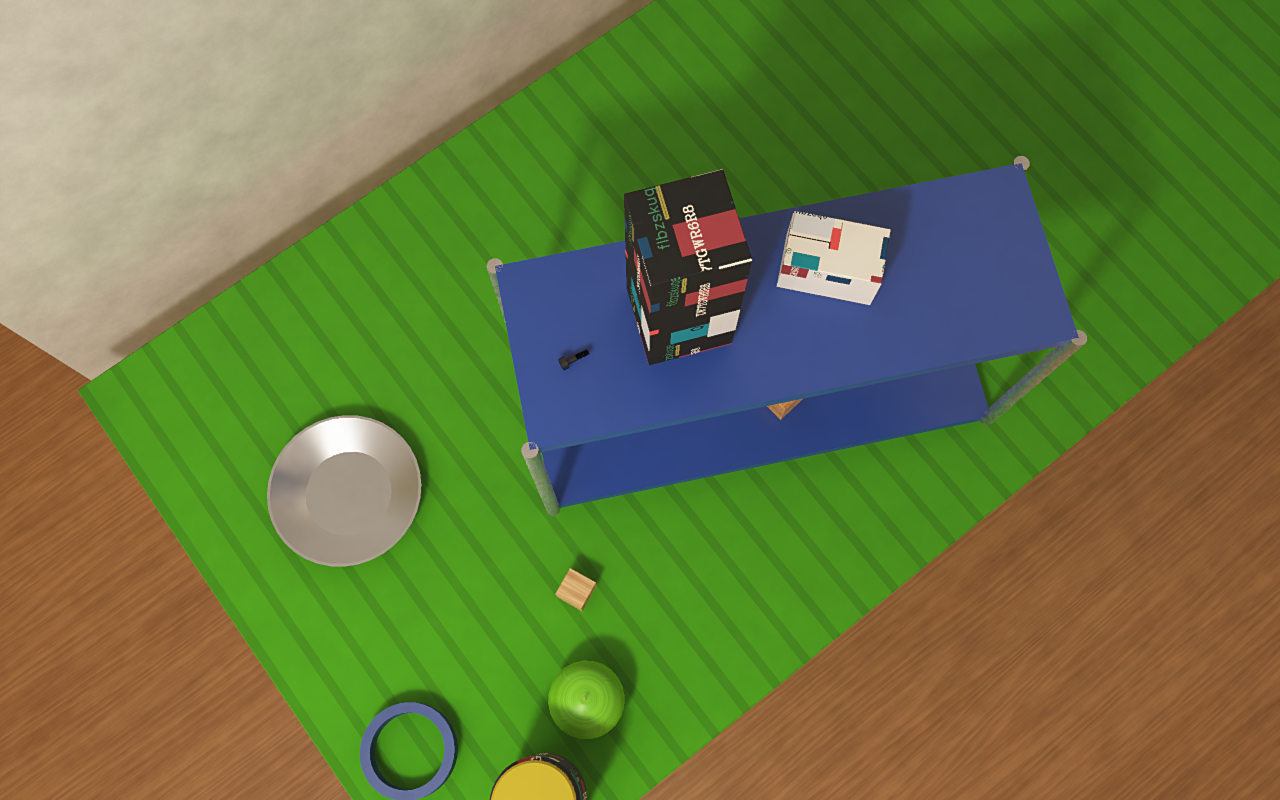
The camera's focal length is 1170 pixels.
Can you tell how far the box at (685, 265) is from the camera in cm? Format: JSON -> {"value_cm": 84}
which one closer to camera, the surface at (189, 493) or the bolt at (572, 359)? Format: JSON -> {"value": "bolt at (572, 359)"}
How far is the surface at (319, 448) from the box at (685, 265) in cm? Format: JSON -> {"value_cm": 61}
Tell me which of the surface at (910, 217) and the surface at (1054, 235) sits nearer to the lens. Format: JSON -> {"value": "surface at (910, 217)"}
